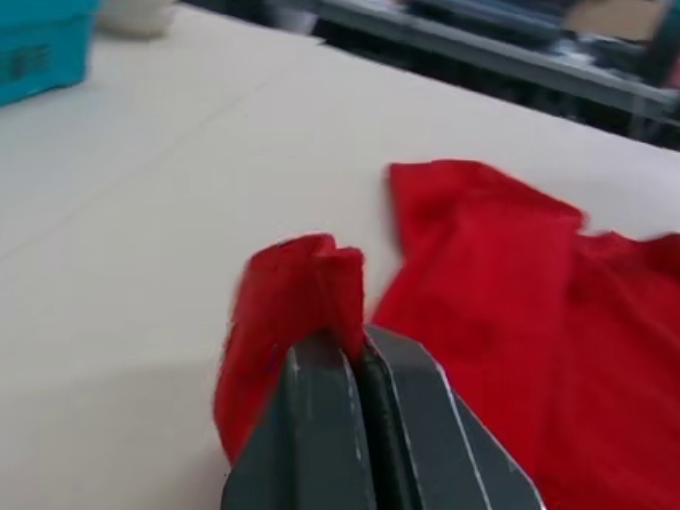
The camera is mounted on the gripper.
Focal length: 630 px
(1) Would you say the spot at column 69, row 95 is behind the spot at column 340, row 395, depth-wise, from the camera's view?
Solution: yes
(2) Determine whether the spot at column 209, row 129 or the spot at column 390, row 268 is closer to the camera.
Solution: spot at column 390, row 268
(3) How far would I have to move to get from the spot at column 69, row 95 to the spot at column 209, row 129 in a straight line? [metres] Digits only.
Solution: 0.092
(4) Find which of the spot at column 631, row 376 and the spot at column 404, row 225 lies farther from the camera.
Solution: spot at column 404, row 225
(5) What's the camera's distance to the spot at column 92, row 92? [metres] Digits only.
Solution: 0.406
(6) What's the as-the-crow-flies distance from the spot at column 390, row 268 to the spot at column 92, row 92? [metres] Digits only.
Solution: 0.242
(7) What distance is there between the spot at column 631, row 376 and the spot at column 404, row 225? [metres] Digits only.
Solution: 0.127
